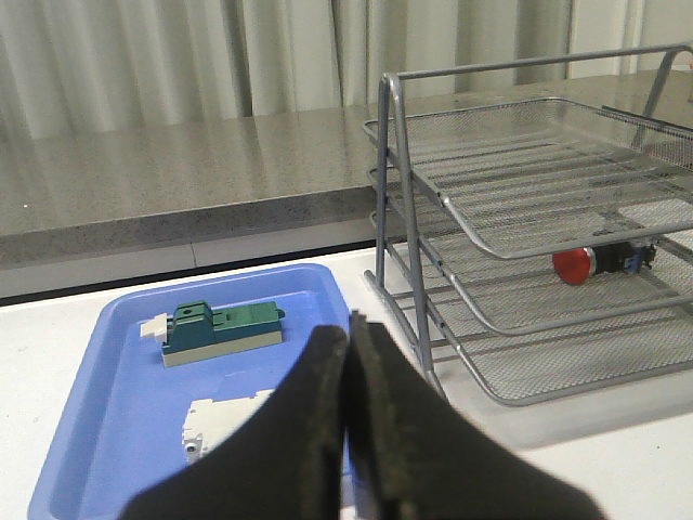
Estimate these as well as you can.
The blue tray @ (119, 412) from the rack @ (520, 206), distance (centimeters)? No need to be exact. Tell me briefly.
About 40 cm, straight-line.
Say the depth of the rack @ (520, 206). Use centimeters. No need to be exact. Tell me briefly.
Maybe 48 cm.
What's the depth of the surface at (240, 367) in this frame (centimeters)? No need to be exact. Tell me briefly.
About 52 cm from the camera.
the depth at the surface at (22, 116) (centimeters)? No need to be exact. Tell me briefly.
I'd estimate 110 cm.
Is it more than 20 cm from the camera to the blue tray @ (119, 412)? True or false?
True
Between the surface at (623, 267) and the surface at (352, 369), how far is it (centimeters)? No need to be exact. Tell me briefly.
Estimated: 41 cm.
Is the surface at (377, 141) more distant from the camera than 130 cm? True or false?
False
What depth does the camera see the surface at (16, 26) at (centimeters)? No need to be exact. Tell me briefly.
Roughly 103 cm from the viewpoint.
